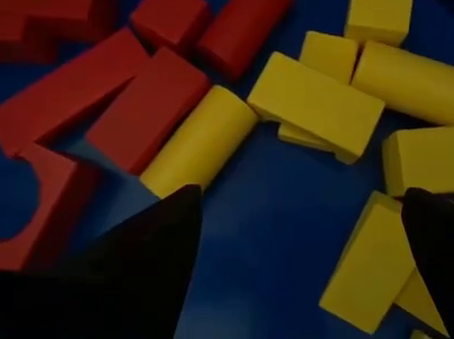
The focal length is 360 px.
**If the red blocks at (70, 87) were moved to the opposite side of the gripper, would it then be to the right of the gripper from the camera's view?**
yes

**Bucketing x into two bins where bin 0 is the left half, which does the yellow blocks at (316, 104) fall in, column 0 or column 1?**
column 1

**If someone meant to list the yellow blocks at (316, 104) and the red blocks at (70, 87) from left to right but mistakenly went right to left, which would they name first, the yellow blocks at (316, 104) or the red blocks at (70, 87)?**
the yellow blocks

